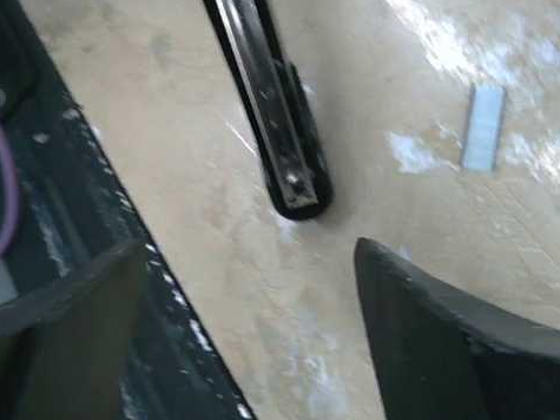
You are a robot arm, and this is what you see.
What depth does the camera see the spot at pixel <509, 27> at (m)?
Approximately 0.198 metres
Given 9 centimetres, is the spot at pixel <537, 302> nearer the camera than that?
No
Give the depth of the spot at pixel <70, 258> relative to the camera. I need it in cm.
Approximately 28.6 centimetres
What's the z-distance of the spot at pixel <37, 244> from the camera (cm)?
Approximately 29.7 centimetres
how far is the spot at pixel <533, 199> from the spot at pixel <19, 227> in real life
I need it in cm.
Approximately 30.2 centimetres
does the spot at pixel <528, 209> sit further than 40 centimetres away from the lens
No
